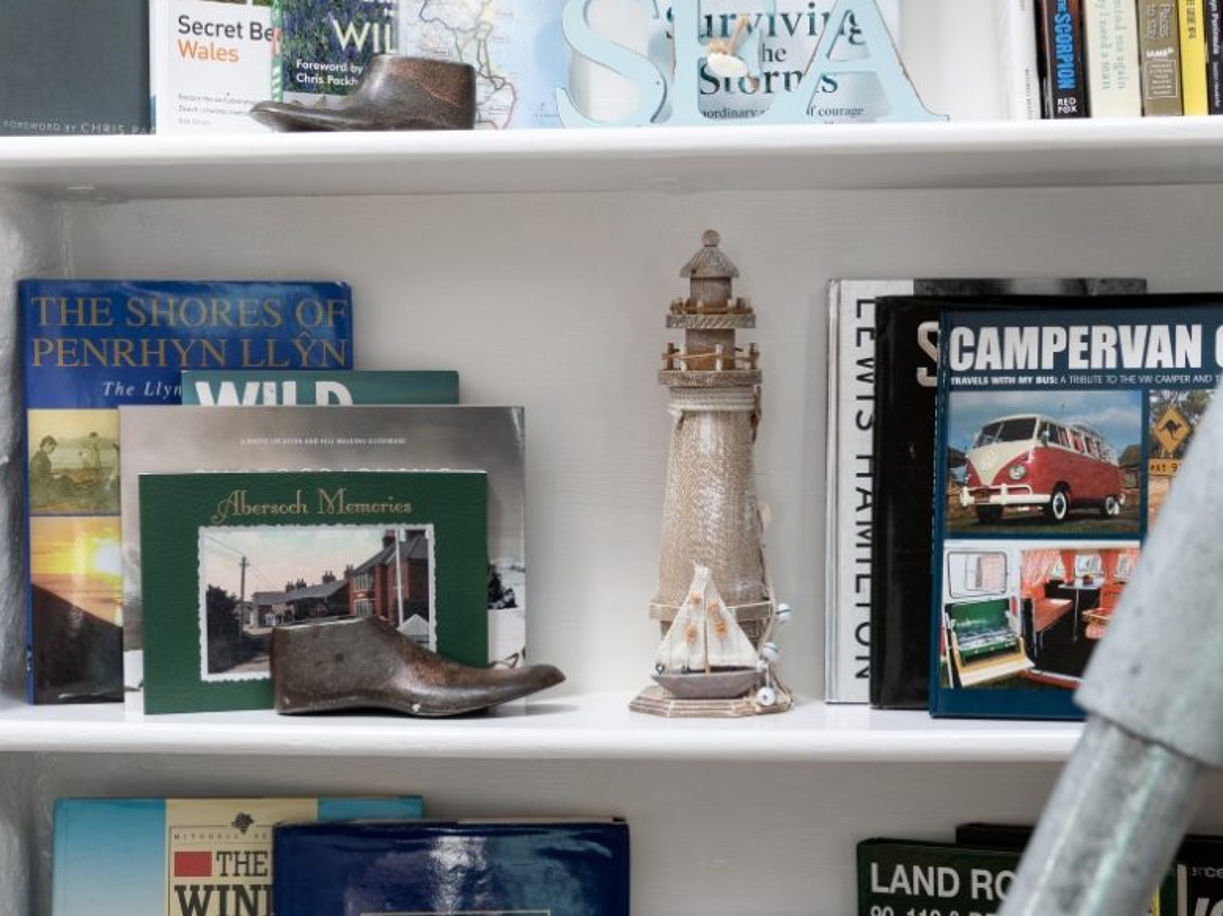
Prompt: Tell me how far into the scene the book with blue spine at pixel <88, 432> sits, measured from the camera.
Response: 163 cm

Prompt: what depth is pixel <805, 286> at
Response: 170 cm

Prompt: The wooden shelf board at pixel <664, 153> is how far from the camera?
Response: 151 cm

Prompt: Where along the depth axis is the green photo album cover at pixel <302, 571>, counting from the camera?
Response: 161 cm

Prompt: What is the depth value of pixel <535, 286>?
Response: 171 cm

